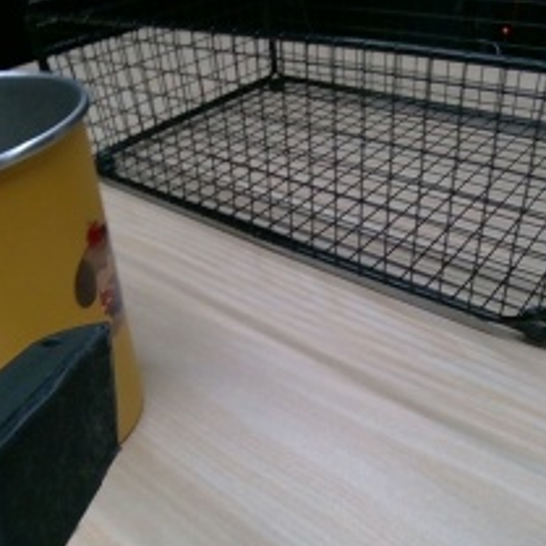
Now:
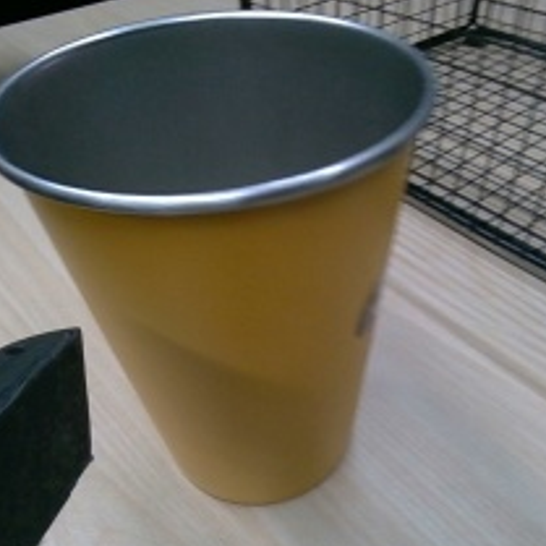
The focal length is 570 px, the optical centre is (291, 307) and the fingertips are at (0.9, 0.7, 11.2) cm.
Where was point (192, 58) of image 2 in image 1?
out of view
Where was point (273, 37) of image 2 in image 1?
out of view
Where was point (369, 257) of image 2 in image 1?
[72, 228]
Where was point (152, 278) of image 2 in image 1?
out of view
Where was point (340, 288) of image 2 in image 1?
[46, 257]
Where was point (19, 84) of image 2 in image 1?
out of view
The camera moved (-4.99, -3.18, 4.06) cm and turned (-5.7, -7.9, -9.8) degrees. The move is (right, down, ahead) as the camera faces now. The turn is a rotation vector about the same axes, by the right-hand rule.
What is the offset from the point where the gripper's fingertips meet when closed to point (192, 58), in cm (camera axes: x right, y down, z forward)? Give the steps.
Match in image 1: out of view, so can't triangulate
Estimated depth: about 14.1 cm
Right of the camera = (x - centre x) * depth / focal length = (192 - 291) * 14.1 / 570 = -2.4 cm
Down from the camera = (y - centre y) * depth / focal length = (58 - 307) * 14.1 / 570 = -6.2 cm
From the fingertips = (right, down, depth) - fingertips = (-2.4, -6.2, 14.1) - (0.9, 0.7, 11.2) = (-3.3, -6.9, 2.9) cm
Between the fingers? no
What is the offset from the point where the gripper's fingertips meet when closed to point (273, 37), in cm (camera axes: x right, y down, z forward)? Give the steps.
Match in image 1: out of view, so can't triangulate
Estimated depth: about 13.8 cm
Right of the camera = (x - centre x) * depth / focal length = (273 - 291) * 13.8 / 570 = -0.4 cm
Down from the camera = (y - centre y) * depth / focal length = (37 - 307) * 13.8 / 570 = -6.5 cm
From the fingertips = (right, down, depth) - fingertips = (-0.4, -6.5, 13.8) - (0.9, 0.7, 11.2) = (-1.3, -7.2, 2.6) cm
Between the fingers? no
